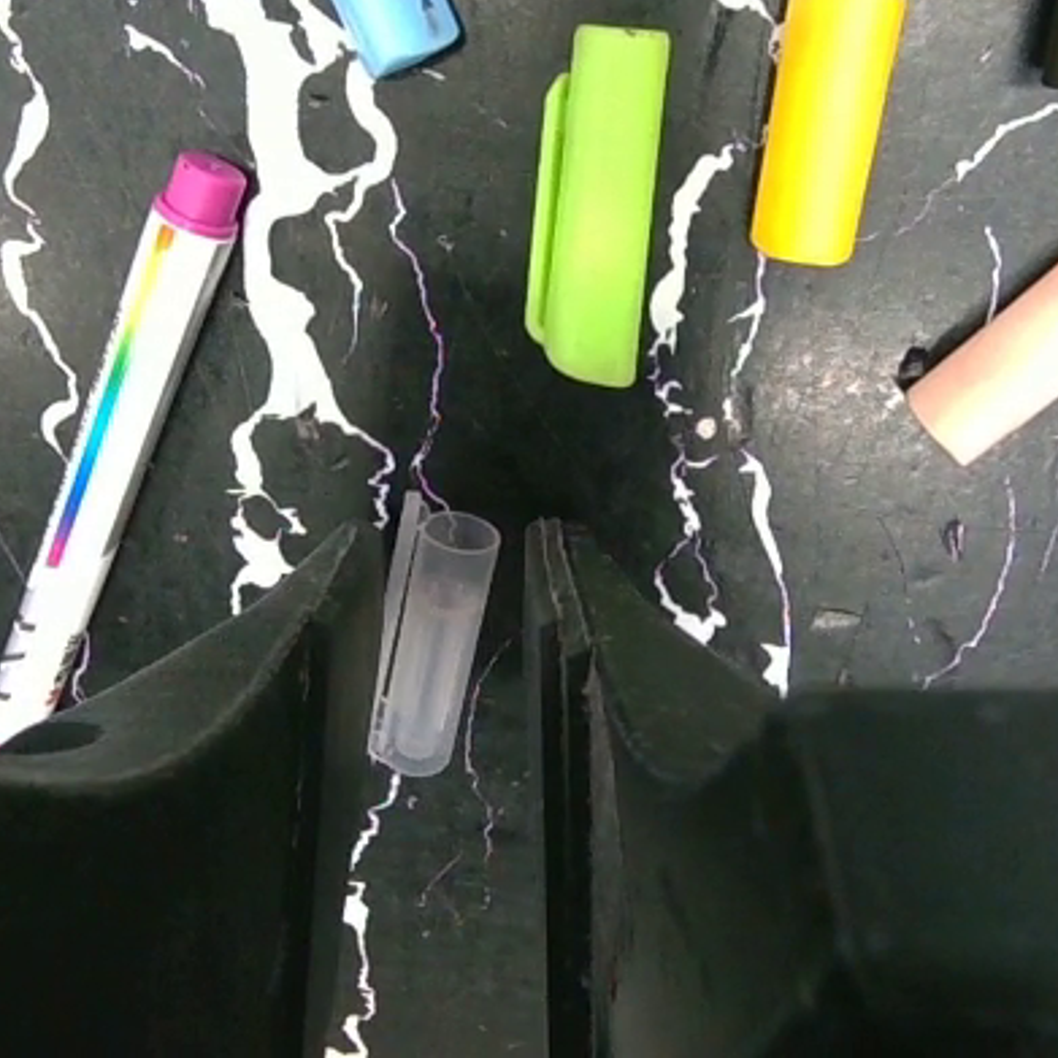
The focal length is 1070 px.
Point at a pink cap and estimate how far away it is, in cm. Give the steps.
Pixel: (204, 190)
Edge pixels: (191, 231), (215, 157)
Size in the image = √((215 − 191)² + (231 − 157)²) = 78 px
True size ≈ 1.0 cm
Depth = focal length × true size / size in the image = 1070 × 1.0 / 78 = 13.7 cm
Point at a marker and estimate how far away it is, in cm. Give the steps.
Pixel: (179, 253)
Edge pixels: (73, 448), (144, 473)
Size in the image = √((144 − 73)² + (473 − 448)²) = 75 px
True size ≈ 1.0 cm
Depth = focal length × true size / size in the image = 1070 × 1.0 / 75 = 14.3 cm
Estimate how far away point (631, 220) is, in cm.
12.5
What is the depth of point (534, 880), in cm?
17.6
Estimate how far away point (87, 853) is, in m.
0.048
